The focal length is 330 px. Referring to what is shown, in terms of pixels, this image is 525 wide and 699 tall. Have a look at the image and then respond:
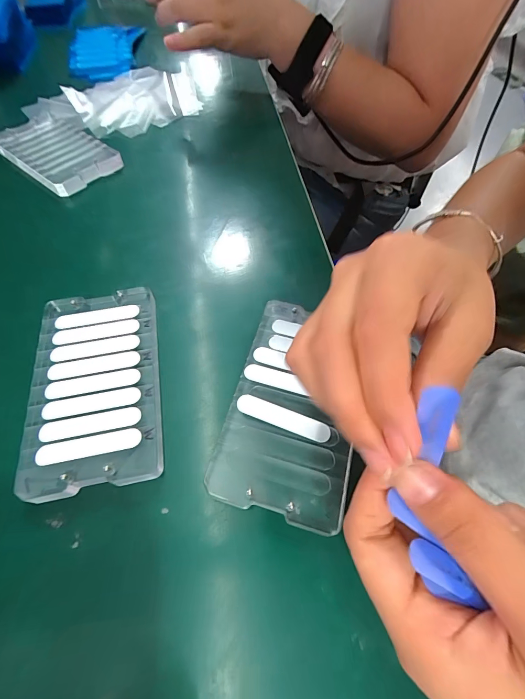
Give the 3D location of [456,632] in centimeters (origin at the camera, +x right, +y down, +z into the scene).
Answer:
(5.7, 8.3, 9.8)

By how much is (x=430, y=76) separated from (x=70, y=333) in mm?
423

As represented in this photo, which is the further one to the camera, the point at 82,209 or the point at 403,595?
the point at 82,209

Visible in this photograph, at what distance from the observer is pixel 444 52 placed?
32.6cm

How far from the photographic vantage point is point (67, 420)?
0.581 ft

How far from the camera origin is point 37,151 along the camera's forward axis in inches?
12.14

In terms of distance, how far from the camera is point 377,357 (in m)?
0.107

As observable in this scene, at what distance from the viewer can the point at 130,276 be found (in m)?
0.244

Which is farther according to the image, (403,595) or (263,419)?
(263,419)

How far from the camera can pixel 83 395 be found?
184 mm

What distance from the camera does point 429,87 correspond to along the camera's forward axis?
1.114 ft

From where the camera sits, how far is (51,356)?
19.6 centimetres

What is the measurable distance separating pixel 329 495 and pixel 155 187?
11.60 inches

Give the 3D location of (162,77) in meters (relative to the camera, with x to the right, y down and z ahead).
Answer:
(-0.122, -0.332, 0.396)

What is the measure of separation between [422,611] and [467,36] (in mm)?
467

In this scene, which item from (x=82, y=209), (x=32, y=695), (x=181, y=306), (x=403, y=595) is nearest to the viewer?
(x=403, y=595)

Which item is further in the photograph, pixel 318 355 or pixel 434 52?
pixel 434 52

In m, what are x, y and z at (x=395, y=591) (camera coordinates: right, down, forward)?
(0.043, 0.079, 0.108)

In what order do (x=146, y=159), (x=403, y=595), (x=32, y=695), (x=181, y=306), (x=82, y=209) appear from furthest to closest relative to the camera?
(x=146, y=159) → (x=82, y=209) → (x=181, y=306) → (x=32, y=695) → (x=403, y=595)

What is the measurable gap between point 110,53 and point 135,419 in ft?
1.665

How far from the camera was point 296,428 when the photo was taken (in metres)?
0.175

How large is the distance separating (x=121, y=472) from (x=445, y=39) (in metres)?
0.474

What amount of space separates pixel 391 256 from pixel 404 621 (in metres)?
0.120
